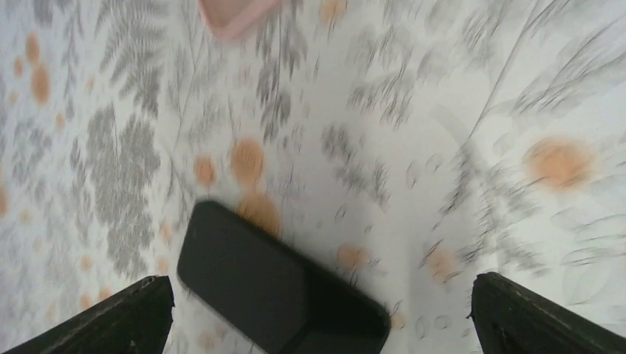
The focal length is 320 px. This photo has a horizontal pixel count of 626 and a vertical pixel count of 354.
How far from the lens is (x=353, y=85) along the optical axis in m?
0.17

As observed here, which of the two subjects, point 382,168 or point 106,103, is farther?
point 106,103

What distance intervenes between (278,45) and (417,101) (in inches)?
3.58

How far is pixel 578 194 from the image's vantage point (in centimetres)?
13.0

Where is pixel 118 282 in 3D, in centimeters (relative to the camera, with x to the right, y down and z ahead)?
(-17.8, 9.7, 28.8)

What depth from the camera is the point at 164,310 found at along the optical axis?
0.09m

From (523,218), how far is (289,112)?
0.13m

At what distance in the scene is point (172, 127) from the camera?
24.1 centimetres

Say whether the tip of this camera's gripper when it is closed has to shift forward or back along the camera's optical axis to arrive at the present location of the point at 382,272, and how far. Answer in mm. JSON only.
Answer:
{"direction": "forward", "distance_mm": 76}

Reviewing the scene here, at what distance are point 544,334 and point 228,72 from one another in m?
0.21

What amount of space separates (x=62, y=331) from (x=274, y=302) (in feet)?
0.48

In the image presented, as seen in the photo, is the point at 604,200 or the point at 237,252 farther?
the point at 237,252

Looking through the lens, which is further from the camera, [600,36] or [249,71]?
[249,71]

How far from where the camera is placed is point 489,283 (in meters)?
0.08

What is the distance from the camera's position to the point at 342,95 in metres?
0.18

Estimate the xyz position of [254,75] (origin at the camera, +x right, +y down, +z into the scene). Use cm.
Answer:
(-3.8, -6.4, 20.3)

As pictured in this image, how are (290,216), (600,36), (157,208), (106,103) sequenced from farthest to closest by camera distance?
(106,103) > (157,208) > (290,216) > (600,36)

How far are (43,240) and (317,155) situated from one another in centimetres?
35.5

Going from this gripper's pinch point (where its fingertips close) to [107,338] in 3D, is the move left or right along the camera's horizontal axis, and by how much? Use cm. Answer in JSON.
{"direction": "left", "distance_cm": 4.6}

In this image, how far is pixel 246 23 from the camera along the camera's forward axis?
20.2 centimetres

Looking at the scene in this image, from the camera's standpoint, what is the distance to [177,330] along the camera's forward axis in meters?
0.25

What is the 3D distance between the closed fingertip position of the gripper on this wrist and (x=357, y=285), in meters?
0.09

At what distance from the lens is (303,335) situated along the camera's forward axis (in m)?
0.19

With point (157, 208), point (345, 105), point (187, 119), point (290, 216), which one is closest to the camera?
point (345, 105)

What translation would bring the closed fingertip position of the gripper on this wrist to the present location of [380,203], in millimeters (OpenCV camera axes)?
(33, -20, 74)

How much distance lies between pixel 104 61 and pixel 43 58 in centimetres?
10.9

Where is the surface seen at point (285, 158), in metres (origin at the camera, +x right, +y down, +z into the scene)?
(-0.018, -0.011, 0.195)
